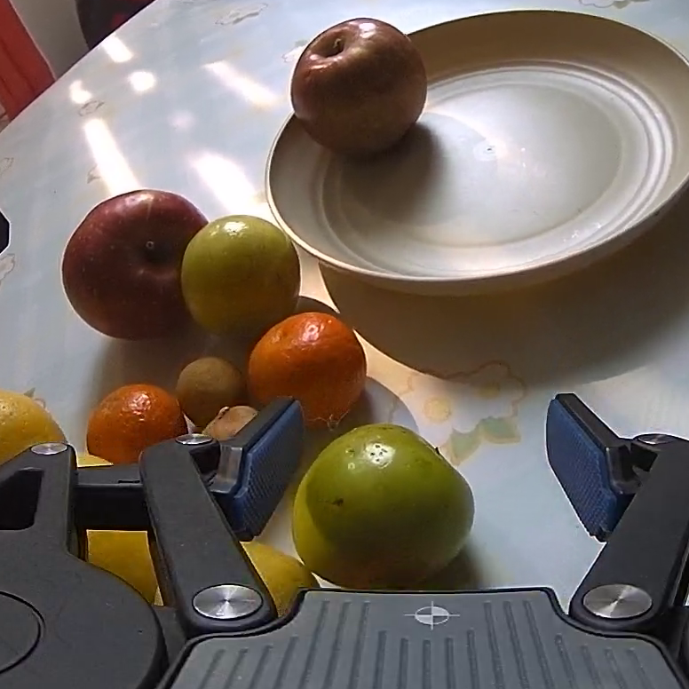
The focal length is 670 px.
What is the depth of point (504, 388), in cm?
22.0
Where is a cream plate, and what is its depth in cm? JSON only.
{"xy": [544, 201], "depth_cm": 27.4}
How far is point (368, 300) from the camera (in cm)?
26.3
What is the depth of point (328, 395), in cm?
21.1
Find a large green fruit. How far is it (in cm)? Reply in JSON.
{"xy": [380, 507], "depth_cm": 13.1}
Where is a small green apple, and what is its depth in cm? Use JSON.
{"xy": [240, 273], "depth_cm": 23.9}
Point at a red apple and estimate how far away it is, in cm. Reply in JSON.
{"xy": [126, 265], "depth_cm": 24.6}
